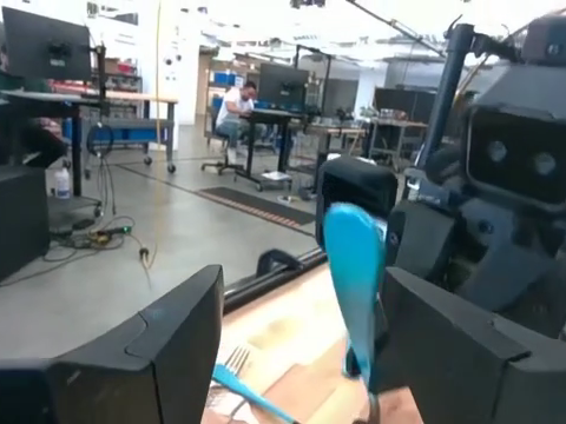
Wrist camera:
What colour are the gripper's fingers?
The gripper's fingers are black.
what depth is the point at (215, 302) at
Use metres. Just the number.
0.09
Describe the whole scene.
A gripper is over a light-coloured work surface with utensils on it, and dark robot equipment stands to the right. Behind it is a large workshop or lab with desks, monitors and cables on a grey floor. A person is sitting at a desk in the background.
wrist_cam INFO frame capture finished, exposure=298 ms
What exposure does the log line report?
The log line reports an exposure of 298 ms.
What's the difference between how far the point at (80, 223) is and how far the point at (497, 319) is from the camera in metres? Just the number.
2.86
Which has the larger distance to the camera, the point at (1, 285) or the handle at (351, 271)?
point at (1, 285)
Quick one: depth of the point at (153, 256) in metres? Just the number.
2.63
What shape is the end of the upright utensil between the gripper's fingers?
Rounded and paddle-like
